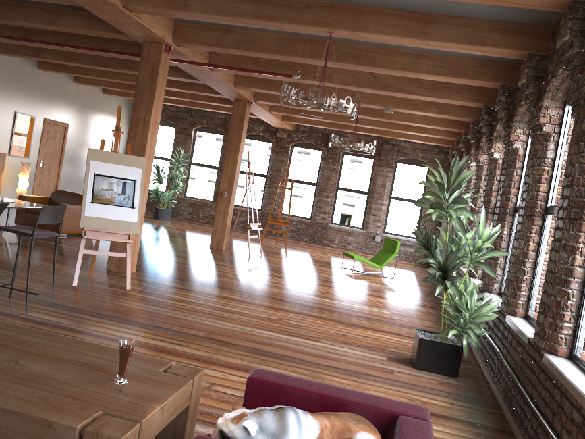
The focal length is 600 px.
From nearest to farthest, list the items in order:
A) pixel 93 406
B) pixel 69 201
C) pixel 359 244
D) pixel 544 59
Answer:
1. pixel 93 406
2. pixel 544 59
3. pixel 69 201
4. pixel 359 244

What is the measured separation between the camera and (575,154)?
422 centimetres

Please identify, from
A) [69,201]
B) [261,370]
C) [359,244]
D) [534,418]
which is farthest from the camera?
[359,244]

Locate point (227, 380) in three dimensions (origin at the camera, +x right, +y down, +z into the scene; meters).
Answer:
(-0.49, 1.21, 4.51)

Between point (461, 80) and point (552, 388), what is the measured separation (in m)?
4.37

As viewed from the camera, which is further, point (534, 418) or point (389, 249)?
point (389, 249)

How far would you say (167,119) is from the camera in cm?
1745

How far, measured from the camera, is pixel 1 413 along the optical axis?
2.17 meters

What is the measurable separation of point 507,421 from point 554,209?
1811 millimetres

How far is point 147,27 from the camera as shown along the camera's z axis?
22.9 ft

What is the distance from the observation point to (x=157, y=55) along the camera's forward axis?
7774 millimetres

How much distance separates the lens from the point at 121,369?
2.58m

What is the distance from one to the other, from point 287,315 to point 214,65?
12.3ft

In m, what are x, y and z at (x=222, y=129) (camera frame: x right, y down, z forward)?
(-2.03, -2.60, 17.17)

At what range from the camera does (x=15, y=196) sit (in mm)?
13000

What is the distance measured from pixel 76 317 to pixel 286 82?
3.00 meters

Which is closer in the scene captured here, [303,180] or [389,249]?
[389,249]

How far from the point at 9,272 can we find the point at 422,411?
5591 millimetres

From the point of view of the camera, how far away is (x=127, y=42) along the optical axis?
940cm

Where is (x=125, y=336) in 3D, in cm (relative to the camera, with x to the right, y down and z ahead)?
(-144, 101, 516)

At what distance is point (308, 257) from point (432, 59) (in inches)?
282

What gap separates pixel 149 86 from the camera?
781 centimetres

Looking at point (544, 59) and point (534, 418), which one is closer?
point (534, 418)
